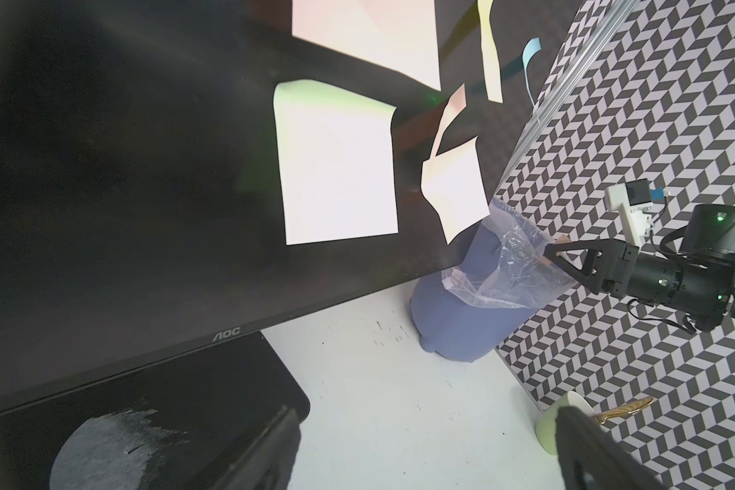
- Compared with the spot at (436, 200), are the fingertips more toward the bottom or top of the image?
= bottom
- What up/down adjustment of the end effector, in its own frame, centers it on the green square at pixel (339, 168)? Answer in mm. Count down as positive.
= -47
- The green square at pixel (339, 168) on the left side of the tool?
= yes
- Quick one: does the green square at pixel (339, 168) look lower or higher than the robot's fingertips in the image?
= higher
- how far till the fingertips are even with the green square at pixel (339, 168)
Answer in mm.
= 117
